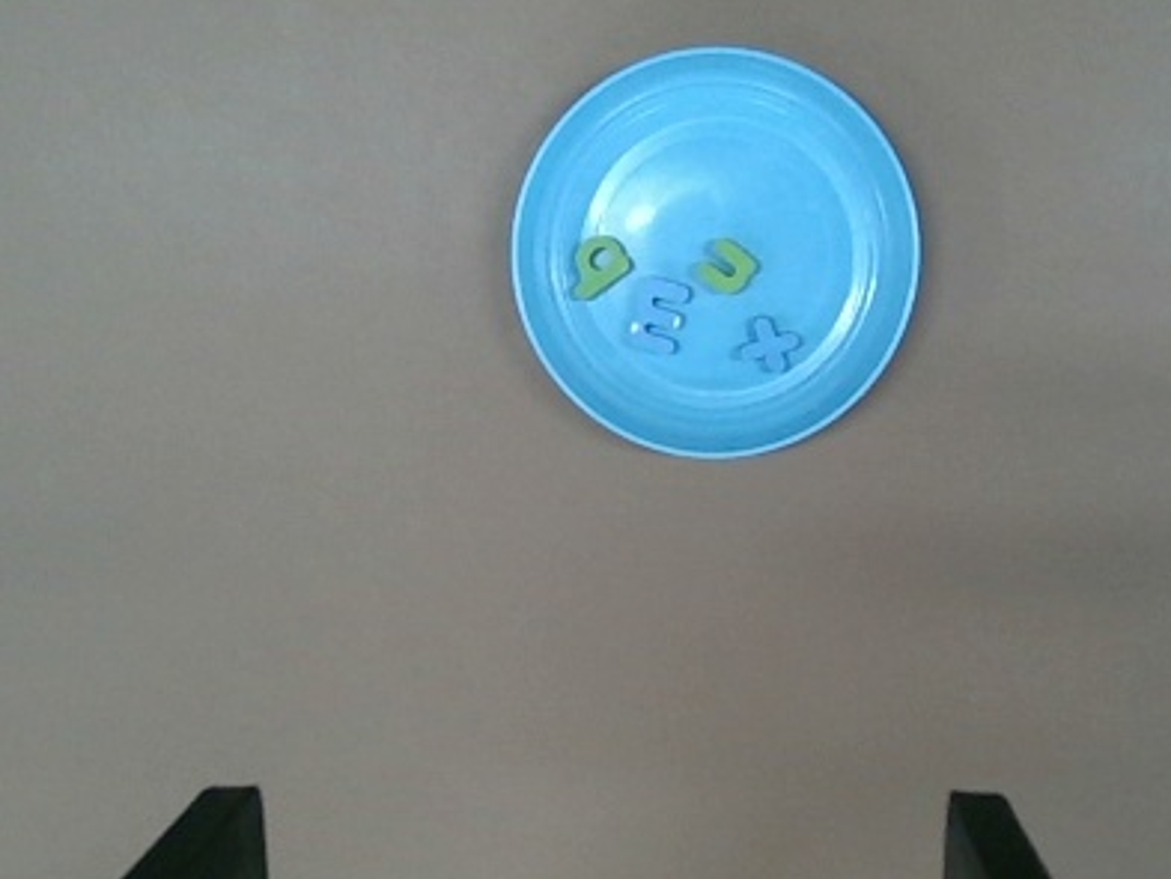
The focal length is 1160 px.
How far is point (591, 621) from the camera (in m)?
0.622
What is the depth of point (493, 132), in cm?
58.6
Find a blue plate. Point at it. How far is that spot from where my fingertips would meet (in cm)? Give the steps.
Where the fingertips would meet: at (604, 857), depth ~ 16.4 cm
Blue plate: at (716, 221), depth ~ 58.1 cm
Ahead = object depth - fingertip depth = 58.1 - 16.4 = 41.7 cm
Right of the fingertips ~ 3.0 cm
Down from the fingertips ~ -16.2 cm
Distance = sqrt(ahead**2 + right**2 + down**2) = sqrt(41.7**2 + 3.0**2 + (-16.2)**2) = 44.8 cm
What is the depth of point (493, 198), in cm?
59.1
